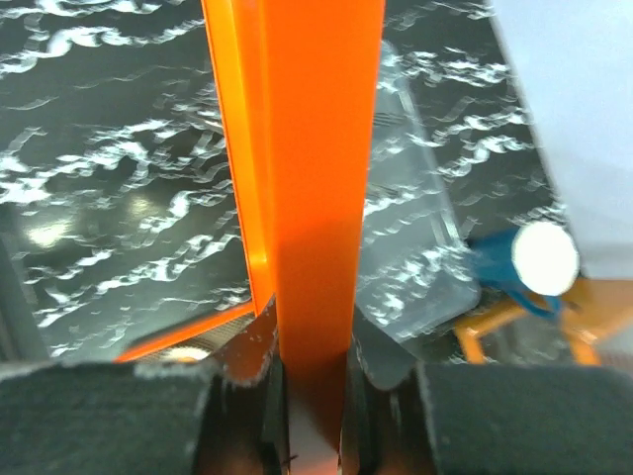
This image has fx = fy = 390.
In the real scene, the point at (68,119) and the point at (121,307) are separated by 21.7 centimeters, point to point.
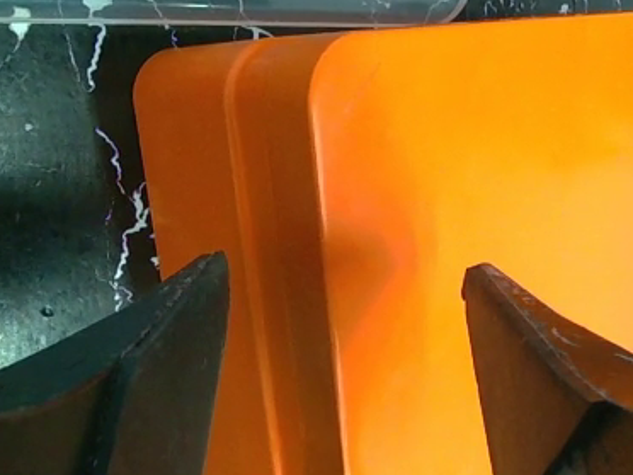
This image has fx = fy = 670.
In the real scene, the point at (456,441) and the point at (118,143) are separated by 12.5 centimeters, point to point.
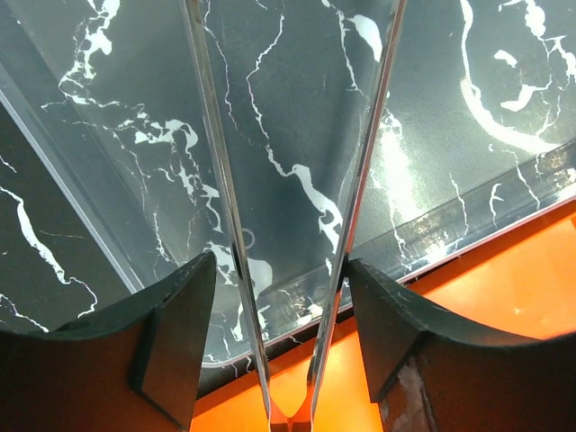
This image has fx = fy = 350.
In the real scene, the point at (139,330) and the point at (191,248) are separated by 11.3 centimeters, point to point.
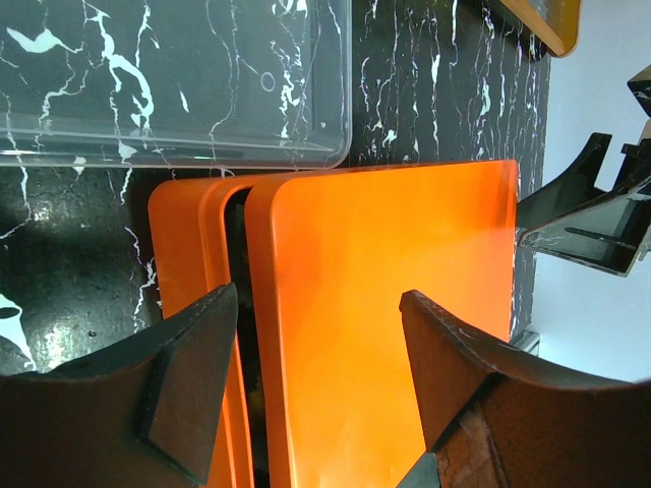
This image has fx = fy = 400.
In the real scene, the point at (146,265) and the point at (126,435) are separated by 14.0 centimeters, point to point.
